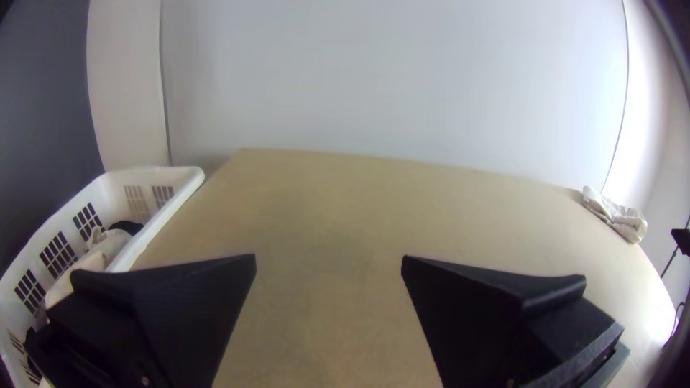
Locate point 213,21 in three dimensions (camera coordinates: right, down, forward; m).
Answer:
(-0.331, -0.516, 0.529)

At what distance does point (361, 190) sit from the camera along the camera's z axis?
0.431 meters

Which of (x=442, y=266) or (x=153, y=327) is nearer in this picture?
(x=153, y=327)

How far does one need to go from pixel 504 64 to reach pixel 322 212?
0.657 meters

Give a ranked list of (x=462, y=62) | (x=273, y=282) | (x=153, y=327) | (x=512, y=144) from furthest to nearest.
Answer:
(x=512, y=144), (x=462, y=62), (x=273, y=282), (x=153, y=327)

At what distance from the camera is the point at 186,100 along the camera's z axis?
66.6 cm

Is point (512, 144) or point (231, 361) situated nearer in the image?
point (231, 361)

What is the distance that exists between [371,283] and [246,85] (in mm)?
620

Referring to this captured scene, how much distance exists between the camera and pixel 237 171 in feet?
1.580

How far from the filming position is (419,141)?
2.111 feet

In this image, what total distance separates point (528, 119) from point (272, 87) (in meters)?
0.777

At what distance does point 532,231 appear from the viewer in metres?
0.335

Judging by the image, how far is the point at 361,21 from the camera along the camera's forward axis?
1.655ft

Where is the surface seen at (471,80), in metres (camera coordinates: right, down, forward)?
(0.392, -0.323, 0.535)

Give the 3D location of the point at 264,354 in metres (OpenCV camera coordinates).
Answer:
(-0.055, 0.135, 0.180)

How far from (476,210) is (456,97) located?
1.156 ft

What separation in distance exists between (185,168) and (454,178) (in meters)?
0.585

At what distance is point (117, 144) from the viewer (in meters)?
0.795

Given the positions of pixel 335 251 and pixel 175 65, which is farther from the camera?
pixel 175 65

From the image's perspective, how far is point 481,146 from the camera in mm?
619

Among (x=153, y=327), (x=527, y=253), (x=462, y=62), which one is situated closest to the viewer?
(x=153, y=327)

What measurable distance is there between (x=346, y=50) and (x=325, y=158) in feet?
0.955

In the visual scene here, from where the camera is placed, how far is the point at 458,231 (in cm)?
33.9
